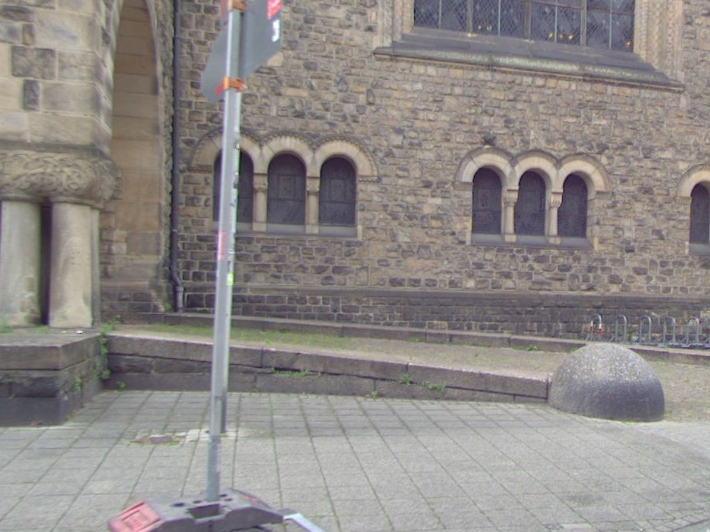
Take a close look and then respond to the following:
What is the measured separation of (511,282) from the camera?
1646 centimetres

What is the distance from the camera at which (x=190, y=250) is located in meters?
15.7

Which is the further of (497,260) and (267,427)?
(497,260)

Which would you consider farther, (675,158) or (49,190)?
(675,158)

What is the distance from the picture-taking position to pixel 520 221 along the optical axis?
17.0 m

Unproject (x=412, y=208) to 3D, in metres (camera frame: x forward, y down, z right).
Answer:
(16.23, -1.16, 1.23)

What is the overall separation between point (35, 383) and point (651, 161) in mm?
14149

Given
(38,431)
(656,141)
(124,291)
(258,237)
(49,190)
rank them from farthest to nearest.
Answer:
1. (656,141)
2. (258,237)
3. (124,291)
4. (49,190)
5. (38,431)

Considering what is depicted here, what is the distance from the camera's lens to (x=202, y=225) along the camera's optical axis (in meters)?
15.8

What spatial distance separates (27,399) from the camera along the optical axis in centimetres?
686

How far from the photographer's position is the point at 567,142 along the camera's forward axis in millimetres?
16680

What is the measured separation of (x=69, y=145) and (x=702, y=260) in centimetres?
1388

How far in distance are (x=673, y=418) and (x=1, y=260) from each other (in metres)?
7.23

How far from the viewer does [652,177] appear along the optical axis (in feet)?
55.5

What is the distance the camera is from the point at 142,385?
871 cm

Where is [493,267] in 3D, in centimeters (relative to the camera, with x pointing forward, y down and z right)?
(1645, 3, 300)

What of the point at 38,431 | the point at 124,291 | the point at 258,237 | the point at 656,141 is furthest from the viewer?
the point at 656,141

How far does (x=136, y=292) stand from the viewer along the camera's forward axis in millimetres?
13811

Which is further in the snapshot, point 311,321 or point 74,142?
point 311,321

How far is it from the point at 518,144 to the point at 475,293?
10.7 ft

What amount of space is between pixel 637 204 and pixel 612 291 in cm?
199

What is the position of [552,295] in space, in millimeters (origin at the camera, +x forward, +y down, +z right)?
(16499, 603, 4328)

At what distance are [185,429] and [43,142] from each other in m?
3.53
